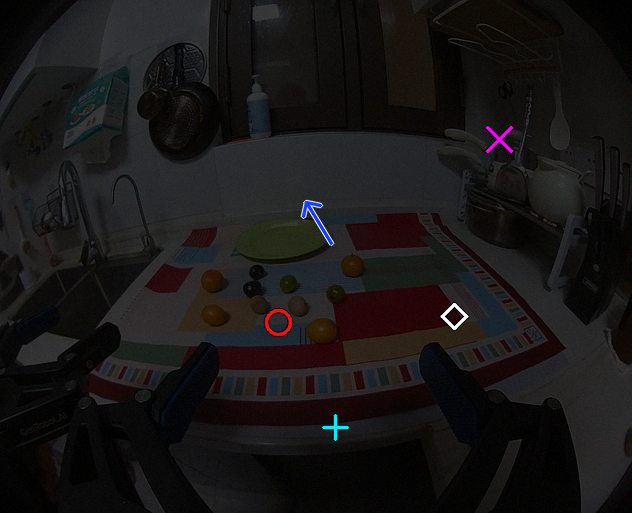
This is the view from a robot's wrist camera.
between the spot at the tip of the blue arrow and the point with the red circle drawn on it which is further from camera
The spot at the tip of the blue arrow
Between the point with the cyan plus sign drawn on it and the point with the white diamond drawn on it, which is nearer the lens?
The point with the cyan plus sign drawn on it
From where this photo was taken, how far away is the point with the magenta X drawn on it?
53.8 centimeters
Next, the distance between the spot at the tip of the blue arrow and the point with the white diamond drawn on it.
48.3 centimeters
